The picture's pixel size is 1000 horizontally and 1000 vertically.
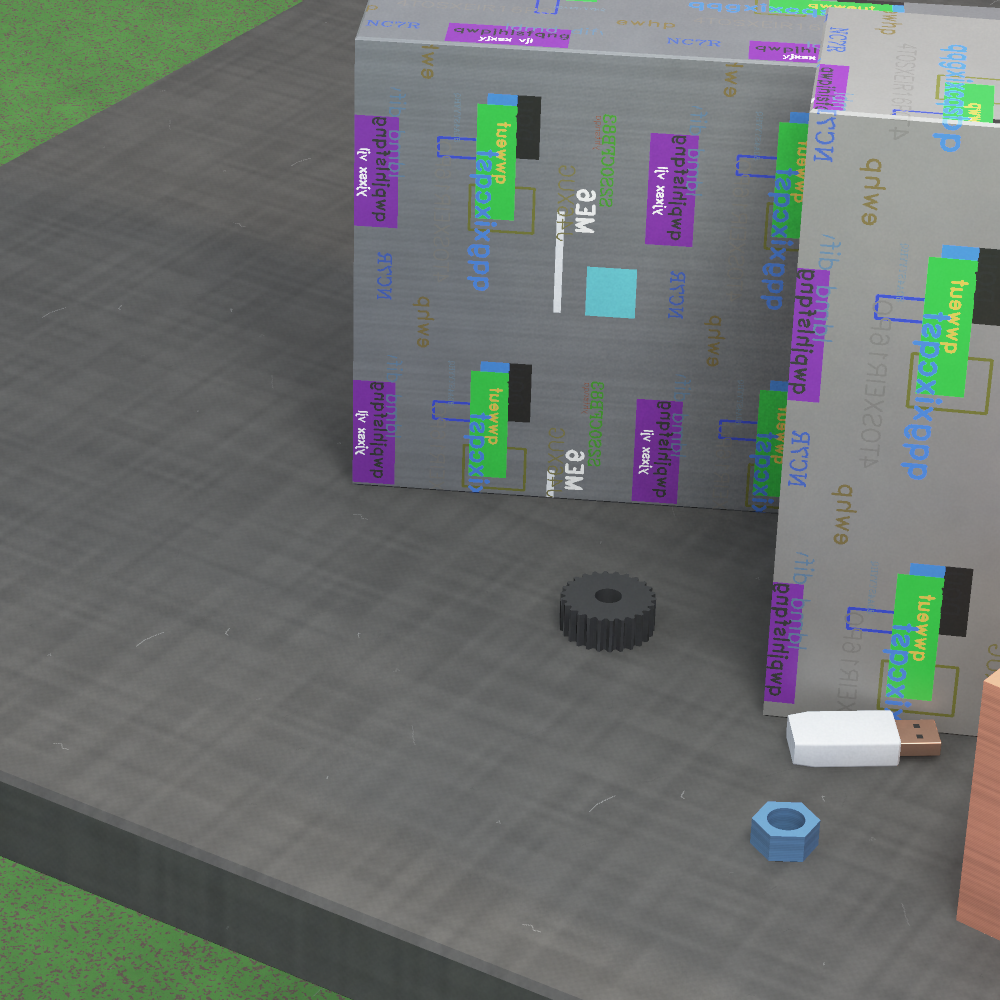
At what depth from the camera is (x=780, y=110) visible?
1.010 m

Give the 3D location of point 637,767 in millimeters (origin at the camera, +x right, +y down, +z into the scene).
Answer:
(39, 75, 954)

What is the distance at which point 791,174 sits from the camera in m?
1.020

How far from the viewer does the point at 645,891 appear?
2.966ft

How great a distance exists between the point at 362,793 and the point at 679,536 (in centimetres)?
17.2

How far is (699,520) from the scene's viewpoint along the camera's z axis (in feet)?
3.525

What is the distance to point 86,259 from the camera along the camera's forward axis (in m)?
1.225

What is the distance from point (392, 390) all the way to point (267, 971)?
2.785 feet

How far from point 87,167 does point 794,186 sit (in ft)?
1.204

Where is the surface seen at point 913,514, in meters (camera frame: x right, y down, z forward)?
(0.114, 0.004, 0.938)

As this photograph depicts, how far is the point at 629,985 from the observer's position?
2.852 feet

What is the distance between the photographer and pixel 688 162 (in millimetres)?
1021

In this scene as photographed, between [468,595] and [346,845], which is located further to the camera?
[468,595]

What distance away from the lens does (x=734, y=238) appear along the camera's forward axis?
1032 millimetres

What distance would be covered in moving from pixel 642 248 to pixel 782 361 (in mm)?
57

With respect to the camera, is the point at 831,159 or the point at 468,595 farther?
the point at 468,595
